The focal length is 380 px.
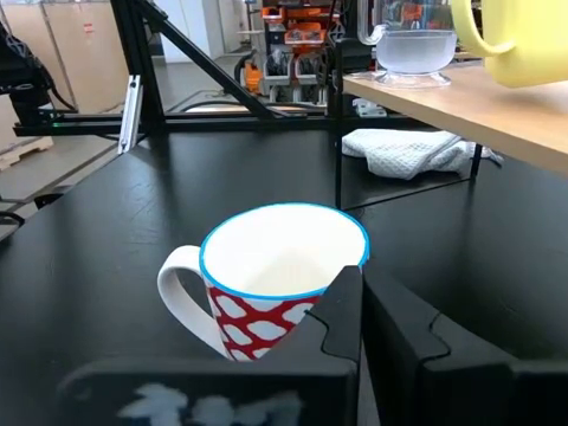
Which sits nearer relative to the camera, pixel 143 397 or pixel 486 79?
pixel 143 397

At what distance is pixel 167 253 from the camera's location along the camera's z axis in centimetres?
38.9

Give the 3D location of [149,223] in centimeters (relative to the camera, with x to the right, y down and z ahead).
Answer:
(-14.9, 1.1, 44.8)

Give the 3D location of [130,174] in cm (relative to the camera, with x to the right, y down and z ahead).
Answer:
(-22.0, -5.6, 58.0)

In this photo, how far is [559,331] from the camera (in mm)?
255

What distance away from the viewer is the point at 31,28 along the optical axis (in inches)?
114.38

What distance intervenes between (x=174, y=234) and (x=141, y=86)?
0.394m

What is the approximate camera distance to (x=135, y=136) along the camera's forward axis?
2.246 feet

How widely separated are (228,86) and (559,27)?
0.576 metres

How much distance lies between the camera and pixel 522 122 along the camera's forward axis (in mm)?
208

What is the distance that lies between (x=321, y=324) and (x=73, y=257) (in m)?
0.392

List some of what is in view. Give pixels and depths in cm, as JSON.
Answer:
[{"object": "mug", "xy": [556, 43], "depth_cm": 20.9}]

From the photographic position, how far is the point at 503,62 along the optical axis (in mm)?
226

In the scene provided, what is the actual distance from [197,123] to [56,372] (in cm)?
54.4

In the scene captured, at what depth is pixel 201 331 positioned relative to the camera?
24.0 centimetres

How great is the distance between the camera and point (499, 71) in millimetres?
232

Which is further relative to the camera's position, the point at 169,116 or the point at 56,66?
the point at 56,66

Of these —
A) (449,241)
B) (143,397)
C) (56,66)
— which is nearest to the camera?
(143,397)
